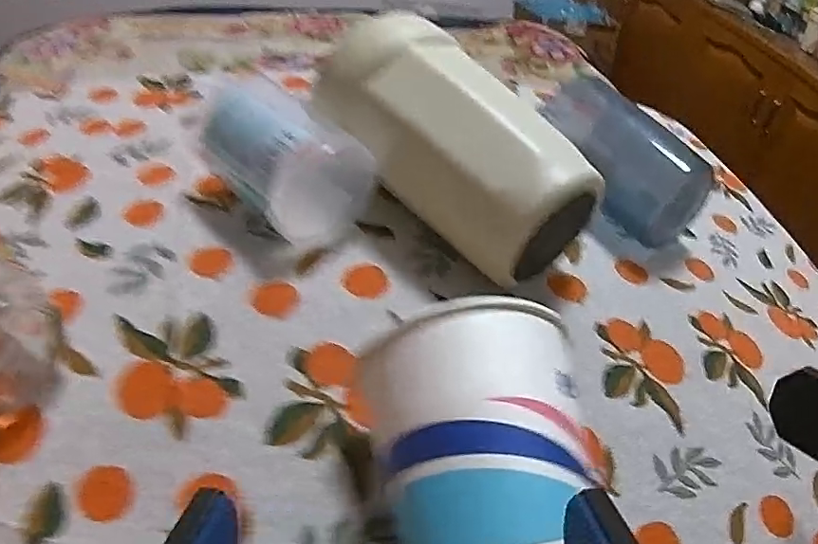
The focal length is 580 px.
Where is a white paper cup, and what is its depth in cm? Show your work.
Pixel: (469, 390)
Edge pixels: (386, 487), (586, 443)
Size in the image = sqrt((586 - 386)^2 + (487 - 443)^2) = 205 px
Actual size: about 5.2 cm
Distance from the camera = focal length * actual size / size in the image = 580 * 5.2 / 205 = 14.7 cm
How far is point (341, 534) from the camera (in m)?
0.177
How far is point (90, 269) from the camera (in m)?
0.232
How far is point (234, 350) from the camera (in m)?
0.217
